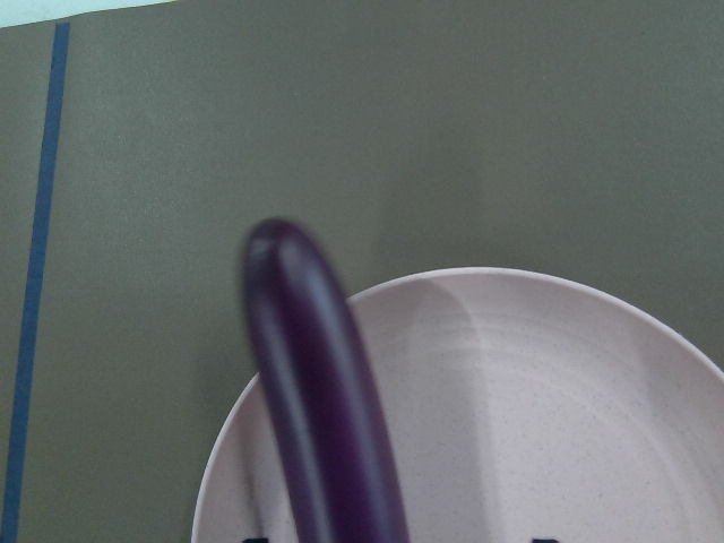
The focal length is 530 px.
Compare pixel (403, 125) with pixel (562, 405): which one is closer to the camera? Tell me briefly.
Pixel (562, 405) is closer.
Compare pixel (715, 447) with pixel (490, 253): which one is closer to the camera? Tell me briefly.
Pixel (715, 447) is closer.
Estimate how far from the lens pixel (647, 31) is. Tell me briefly.
24.6 centimeters from the camera.
From this vantage point, how far off is pixel (403, 236)? Tell me briefly.
It's about 25.3 centimeters away.
How far is pixel (715, 447) from pixel (490, 253)? Tell me briefly.
Best guess: 11.4 centimeters.
I'm checking: pixel (308, 26) further than 70 centimeters from the camera? Write 1 for yes and 0 for no.
0
How far would I have to move to get from pixel (403, 125) to pixel (647, 31) in a straight line? Tell me briefly.
Estimated: 12.2 centimeters.
how far is it pixel (562, 405) to pixel (308, 26)
Tell me briefly.
That's roughly 22.7 centimeters.
